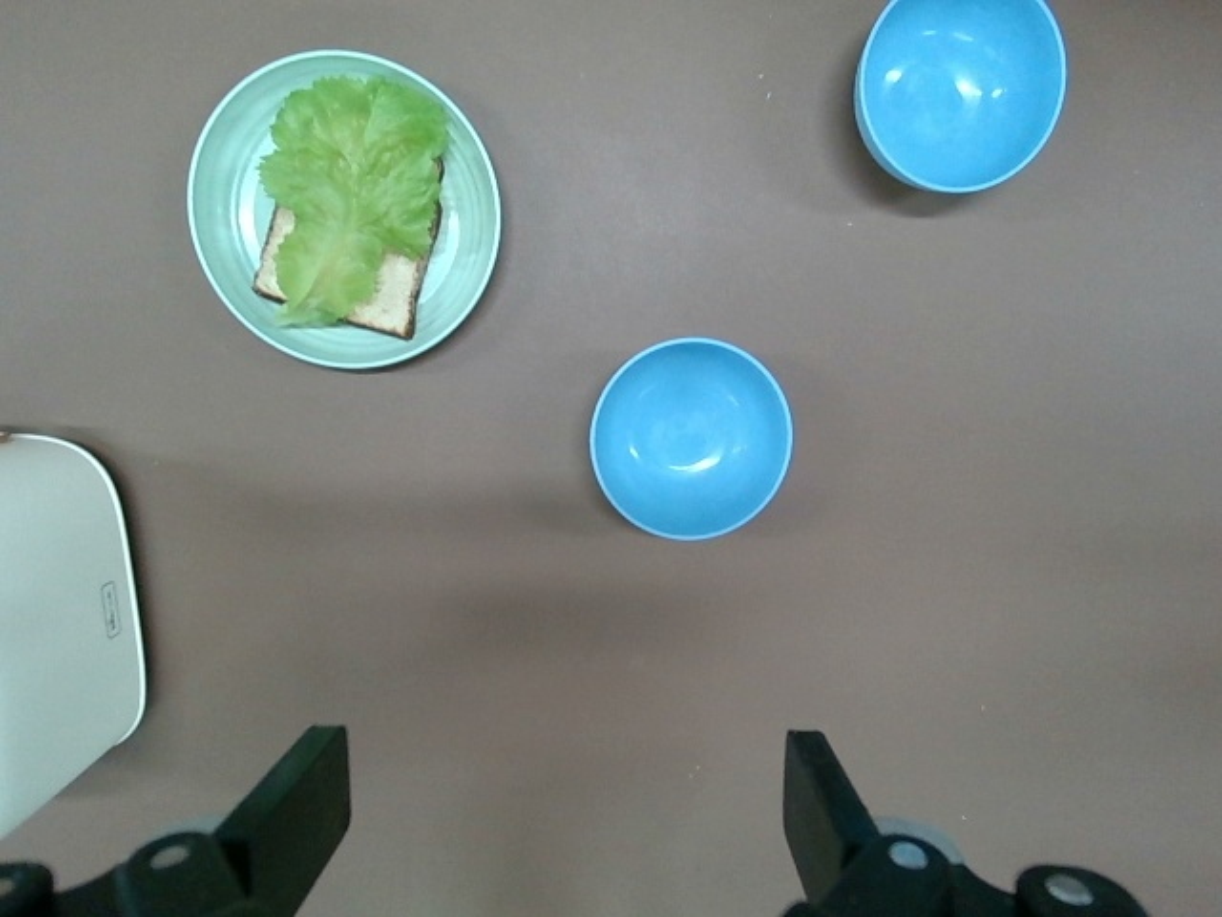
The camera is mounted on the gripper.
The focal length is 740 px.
Would you mind estimating how wide the green plate is? Approximately 201 mm.
would the brighter blue bowl at (x=694, y=425) be more than 82 mm across Yep.
